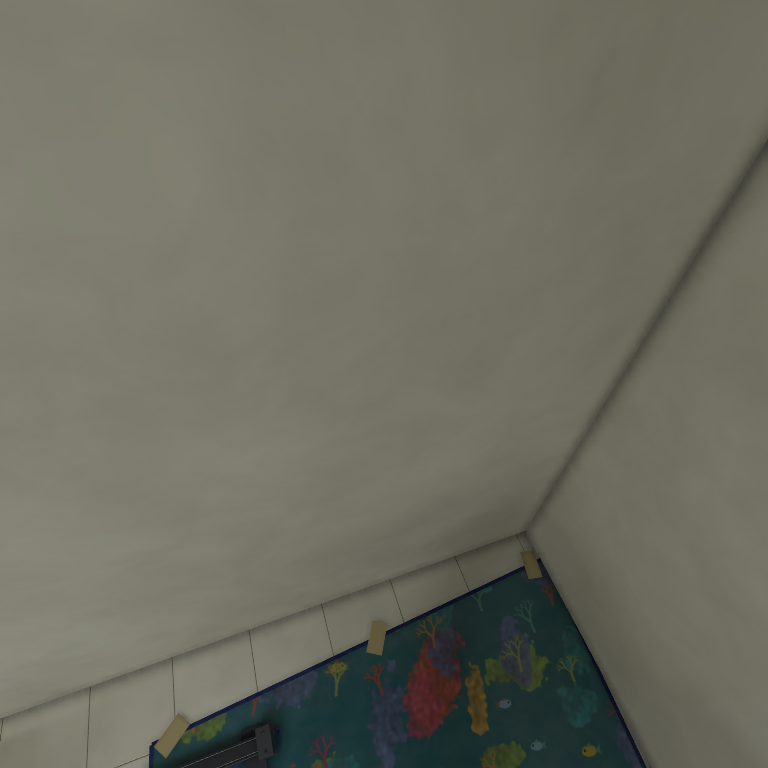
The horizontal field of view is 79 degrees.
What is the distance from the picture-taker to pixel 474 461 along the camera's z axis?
41.23 inches

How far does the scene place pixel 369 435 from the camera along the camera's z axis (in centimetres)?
81.4

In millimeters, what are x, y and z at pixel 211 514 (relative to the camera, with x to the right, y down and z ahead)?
(-314, 237, 844)

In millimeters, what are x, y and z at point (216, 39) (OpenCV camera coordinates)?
(-120, -247, 333)

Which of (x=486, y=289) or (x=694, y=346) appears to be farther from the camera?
(x=694, y=346)

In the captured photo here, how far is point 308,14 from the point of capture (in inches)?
13.36

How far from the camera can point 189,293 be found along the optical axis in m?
0.483

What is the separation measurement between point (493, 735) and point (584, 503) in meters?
0.705

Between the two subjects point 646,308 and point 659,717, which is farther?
point 659,717

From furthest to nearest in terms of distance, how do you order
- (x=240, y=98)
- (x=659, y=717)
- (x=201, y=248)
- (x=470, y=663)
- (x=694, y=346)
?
1. (x=470, y=663)
2. (x=659, y=717)
3. (x=694, y=346)
4. (x=201, y=248)
5. (x=240, y=98)

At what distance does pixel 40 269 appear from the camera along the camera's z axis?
0.415 meters

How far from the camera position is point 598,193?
0.562m

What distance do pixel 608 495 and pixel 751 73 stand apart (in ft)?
2.851

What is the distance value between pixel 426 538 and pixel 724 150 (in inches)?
43.92

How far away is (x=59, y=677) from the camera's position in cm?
123.7

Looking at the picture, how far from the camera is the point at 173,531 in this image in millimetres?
846

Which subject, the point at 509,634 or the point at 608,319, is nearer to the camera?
the point at 608,319

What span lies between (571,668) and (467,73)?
157.0 cm

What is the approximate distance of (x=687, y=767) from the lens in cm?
109.6

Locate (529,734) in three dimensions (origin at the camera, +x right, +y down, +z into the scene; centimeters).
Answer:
(40.6, 97.7, 129.4)

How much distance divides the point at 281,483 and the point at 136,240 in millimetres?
523

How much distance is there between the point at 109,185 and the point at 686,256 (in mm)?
771

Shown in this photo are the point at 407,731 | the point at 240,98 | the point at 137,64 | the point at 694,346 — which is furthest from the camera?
the point at 407,731
